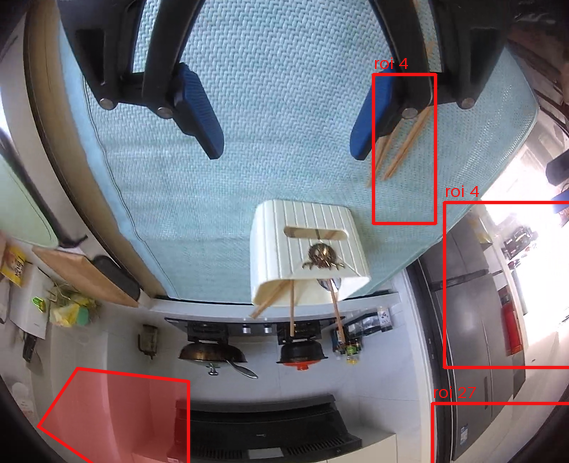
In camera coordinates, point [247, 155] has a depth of 258 mm.
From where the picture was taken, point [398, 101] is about 65 mm away.
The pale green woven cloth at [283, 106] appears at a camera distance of 210 mm.
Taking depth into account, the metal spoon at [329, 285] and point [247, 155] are 256 mm apart.
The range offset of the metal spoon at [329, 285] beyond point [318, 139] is 120 mm.
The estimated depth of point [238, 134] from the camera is 231 mm.
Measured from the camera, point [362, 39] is 150 mm away.
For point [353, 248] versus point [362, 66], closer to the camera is point [362, 66].
